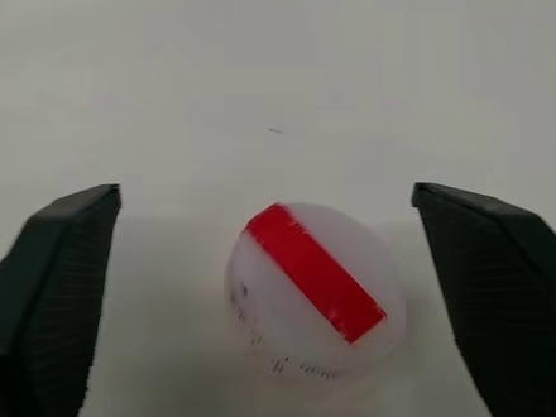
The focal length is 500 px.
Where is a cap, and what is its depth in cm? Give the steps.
Pixel: (316, 288)
Endpoints: (228, 293), (401, 293)
Apparent span = 401 - 228 = 173 px
Physical span ~ 3.3 cm
Distance = focal length * physical span / apparent span = 500 * 3.3 / 173 = 9.5 cm
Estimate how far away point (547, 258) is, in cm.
6.6
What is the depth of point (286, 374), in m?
0.092
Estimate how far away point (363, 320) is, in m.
0.089
